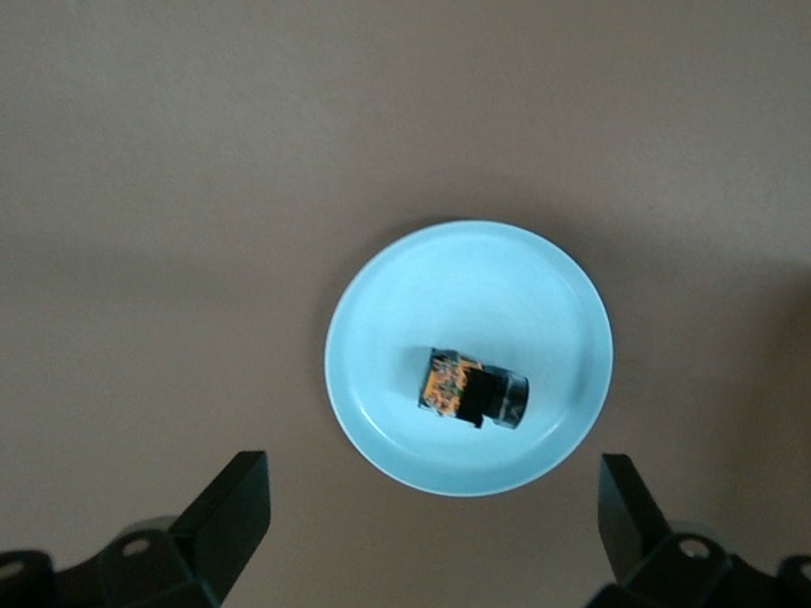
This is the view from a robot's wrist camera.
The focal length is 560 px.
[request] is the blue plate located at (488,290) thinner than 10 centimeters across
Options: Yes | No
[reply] No
